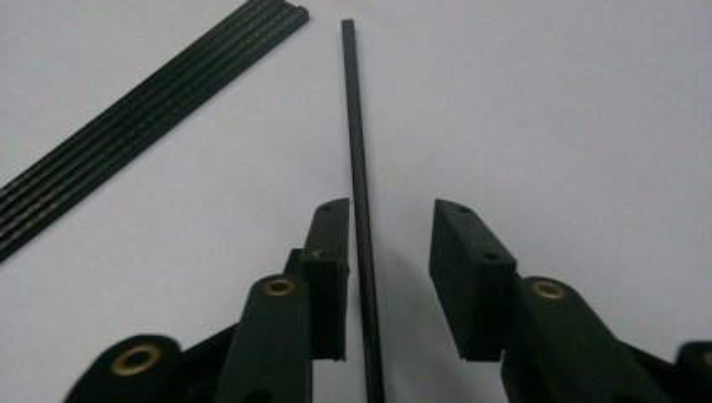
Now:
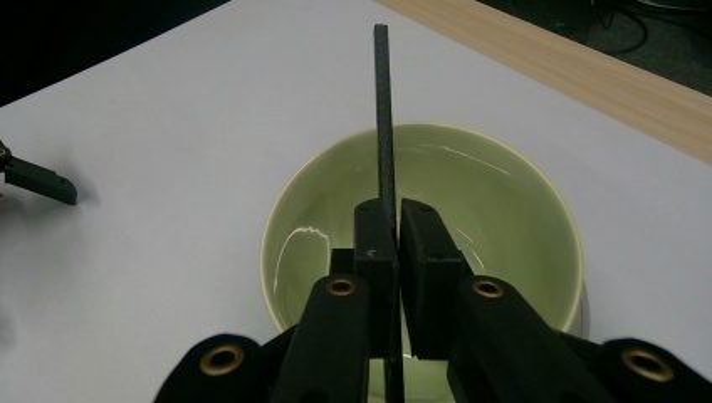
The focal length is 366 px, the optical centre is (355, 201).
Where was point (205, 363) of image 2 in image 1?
on the gripper
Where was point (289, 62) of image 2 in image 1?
out of view
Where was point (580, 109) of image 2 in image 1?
out of view
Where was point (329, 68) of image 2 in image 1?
out of view
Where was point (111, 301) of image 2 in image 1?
out of view
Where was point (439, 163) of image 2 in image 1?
out of view
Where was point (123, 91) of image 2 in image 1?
out of view
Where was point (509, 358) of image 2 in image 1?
on the gripper
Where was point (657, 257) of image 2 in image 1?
out of view
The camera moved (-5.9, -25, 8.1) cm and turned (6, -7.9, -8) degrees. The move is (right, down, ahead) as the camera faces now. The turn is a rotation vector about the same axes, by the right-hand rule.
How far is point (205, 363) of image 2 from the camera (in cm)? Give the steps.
Match in image 1: it moves with the camera, so can't triangulate
Depth by eye ≈ 5.5 cm
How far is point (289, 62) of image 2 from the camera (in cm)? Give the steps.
Match in image 1: out of view, so can't triangulate
Depth by eye ≈ 33.3 cm
